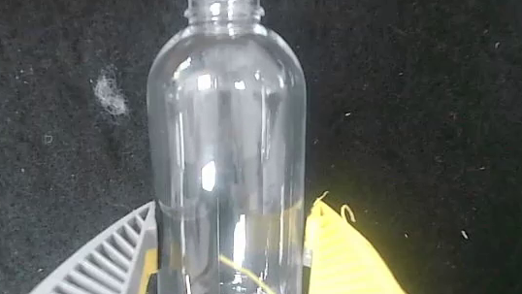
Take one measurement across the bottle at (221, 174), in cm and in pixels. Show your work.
Actual size ≈ 4.1 cm
Endpoints: (153, 174), (303, 174)
Apparent size = 303 − 153 = 150 px
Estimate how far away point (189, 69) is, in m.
0.109
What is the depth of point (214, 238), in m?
0.115
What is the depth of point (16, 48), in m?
0.148
